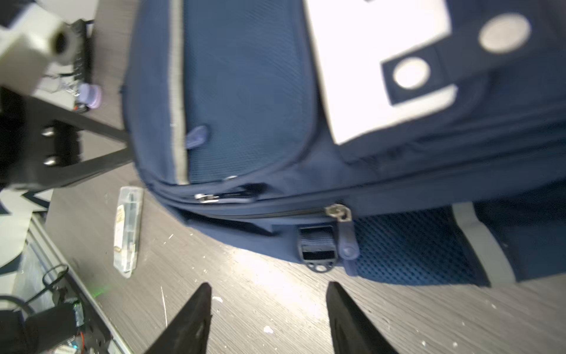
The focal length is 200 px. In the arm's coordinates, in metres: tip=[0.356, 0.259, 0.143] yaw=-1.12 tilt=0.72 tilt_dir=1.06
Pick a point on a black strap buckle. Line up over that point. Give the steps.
Black strap buckle: pixel (317, 248)
Where the gripper would land: (308, 254)
Error right in the picture: about 0.008 m
Error up in the picture: about 0.006 m
Picture right, in the arm's axes = (cos(yaw), sin(yaw)) = (cos(-1.12), sin(-1.12)) = (0.436, -0.900)
Picture up, in the arm's axes = (-sin(yaw), cos(yaw)) = (0.900, 0.436)
Move = error right * picture right + error up * picture up = 0.008 * (0.436, -0.900) + 0.006 * (0.900, 0.436) = (0.009, -0.005) m
New position = tip + move = (0.356, 0.259) + (0.009, -0.005) = (0.365, 0.254) m
Distance to move = sqrt(0.009^2 + (-0.005)^2) = 0.010 m
Lined up to begin with (within 0.02 m)? 0.010 < 0.02, so yes
